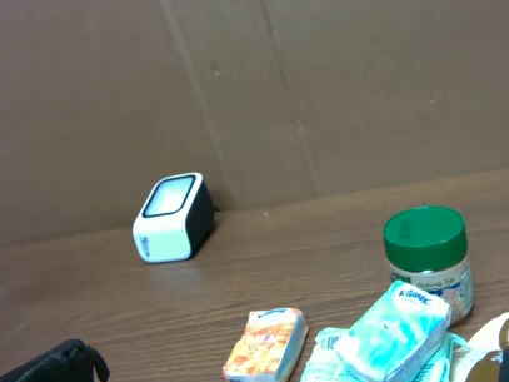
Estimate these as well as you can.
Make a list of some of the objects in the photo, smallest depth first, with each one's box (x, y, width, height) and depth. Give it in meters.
jar with green lid: [384, 205, 89, 118], 0.306 m
white and black device: [133, 173, 82, 90], 0.561 m

